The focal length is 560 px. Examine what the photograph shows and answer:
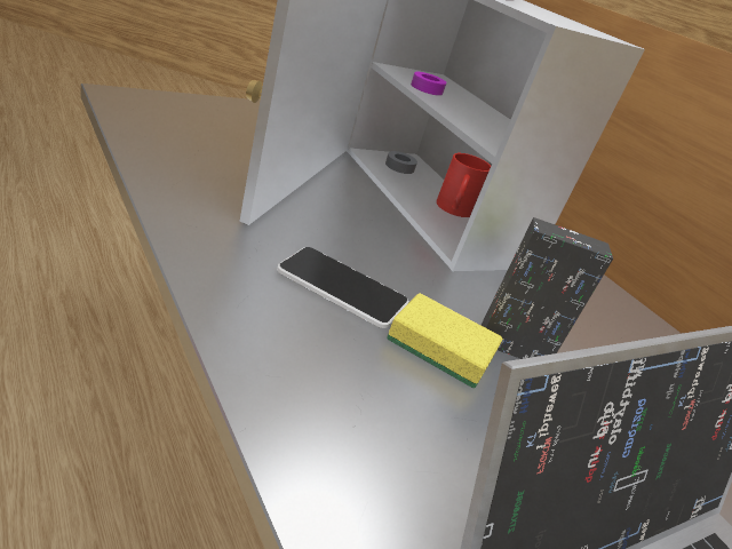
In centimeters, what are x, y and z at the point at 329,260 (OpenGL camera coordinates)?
(-4.6, 1.8, -72.4)

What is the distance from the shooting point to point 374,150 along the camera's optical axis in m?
1.101

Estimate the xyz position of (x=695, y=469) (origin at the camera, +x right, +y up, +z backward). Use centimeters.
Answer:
(27.8, -16.4, -47.3)

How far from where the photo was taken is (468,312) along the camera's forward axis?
28.55 inches

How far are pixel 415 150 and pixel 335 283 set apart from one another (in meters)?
0.546

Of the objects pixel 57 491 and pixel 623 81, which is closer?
pixel 623 81

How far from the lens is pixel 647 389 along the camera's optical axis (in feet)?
1.284

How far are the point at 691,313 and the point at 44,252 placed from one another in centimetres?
185.6

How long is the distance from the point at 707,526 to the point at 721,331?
21.4 cm

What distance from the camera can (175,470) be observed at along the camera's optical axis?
1.328 metres

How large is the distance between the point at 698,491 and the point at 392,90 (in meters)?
0.800

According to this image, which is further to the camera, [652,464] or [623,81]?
[623,81]

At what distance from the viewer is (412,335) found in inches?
24.18

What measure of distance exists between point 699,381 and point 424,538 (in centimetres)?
24.1

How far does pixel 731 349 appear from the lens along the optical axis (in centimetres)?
43.3

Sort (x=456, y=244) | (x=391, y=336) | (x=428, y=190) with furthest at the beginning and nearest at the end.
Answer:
(x=428, y=190) → (x=456, y=244) → (x=391, y=336)

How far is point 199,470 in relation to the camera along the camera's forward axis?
134.5cm

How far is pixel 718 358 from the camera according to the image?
1.404ft

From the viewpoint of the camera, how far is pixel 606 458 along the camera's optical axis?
0.394 metres

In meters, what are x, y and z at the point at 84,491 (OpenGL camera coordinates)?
(-0.617, -0.474, -1.229)

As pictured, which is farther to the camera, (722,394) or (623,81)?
(623,81)

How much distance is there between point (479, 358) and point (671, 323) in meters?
0.656

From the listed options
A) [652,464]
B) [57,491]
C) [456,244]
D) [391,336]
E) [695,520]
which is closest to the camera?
[652,464]
